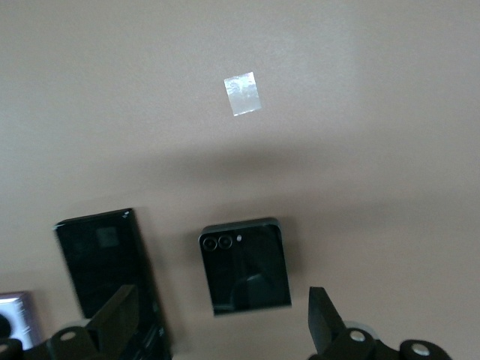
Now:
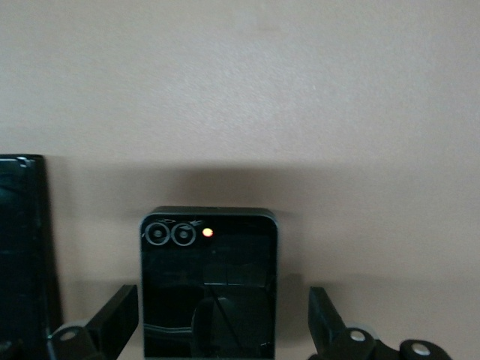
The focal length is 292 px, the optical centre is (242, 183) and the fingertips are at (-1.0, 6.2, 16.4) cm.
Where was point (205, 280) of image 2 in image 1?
[242, 267]
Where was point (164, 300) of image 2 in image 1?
[222, 279]
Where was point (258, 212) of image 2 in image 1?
[267, 220]
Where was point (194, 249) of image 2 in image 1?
[232, 250]
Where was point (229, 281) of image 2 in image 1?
[256, 266]
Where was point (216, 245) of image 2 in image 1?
[245, 246]
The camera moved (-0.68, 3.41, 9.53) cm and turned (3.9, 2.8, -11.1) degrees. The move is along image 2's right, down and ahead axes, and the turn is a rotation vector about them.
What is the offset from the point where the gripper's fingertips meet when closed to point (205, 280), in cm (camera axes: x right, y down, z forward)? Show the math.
Match in image 1: (242, 267)
Lens distortion: small
Corrected for the turn = (242, 267) rotated by (-3.9, -2.8, 11.1) degrees = (209, 286)
Shift in y = 286 - 280 = 6 px, too small to triangulate
Depth ≈ 14.6 cm
Right of the camera = (x - centre x) × depth / focal length = (205 - 242) × 14.6 / 292 = -1.8 cm
Down from the camera = (y - centre y) × depth / focal length = (280 - 183) × 14.6 / 292 = 4.9 cm
From the fingertips = (right, down, depth) - fingertips = (-1.8, 4.9, 14.6) - (-1.0, 6.2, 16.4) = (-0.8, -1.3, -1.8) cm
Between the fingers? maybe
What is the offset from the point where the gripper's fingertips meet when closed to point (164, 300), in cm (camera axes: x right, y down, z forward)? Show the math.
Match in image 1: (222, 279)
Lens distortion: small
Corrected for the turn = (222, 279) rotated by (-3.9, -2.8, 11.1) degrees = (186, 295)
Shift in x = 186 - 164 = 22 px
Pixels from centre = 186 - 242 = -56 px
Depth = (focal length × move right - pixels from centre × move ahead) / shift = (292 × (-0.68) - (-56) × 9.53) / 22 = (-198.56 - (-533.68)) / 22 = 335.12 / 22 = 15.2 cm
Right of the camera = (x - centre x) × depth / focal length = (164 - 242) × 15.2 / 292 = -4.1 cm
Down from the camera = (y - centre y) × depth / focal length = (300 - 183) × 15.2 / 292 = 6.1 cm
From the fingertips = (right, down, depth) - fingertips = (-4.1, 6.1, 15.2) - (-1.0, 6.2, 16.4) = (-3.1, -0.1, -1.2) cm
Between the fingers? maybe
